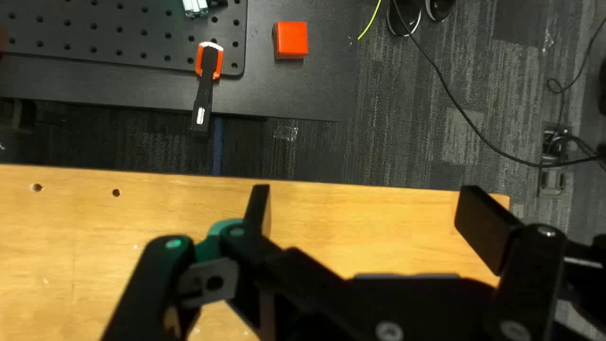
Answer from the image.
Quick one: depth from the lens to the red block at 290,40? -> 42.7 centimeters
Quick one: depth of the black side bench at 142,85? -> 41.0 centimeters
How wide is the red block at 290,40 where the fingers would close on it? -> 4.3 centimeters
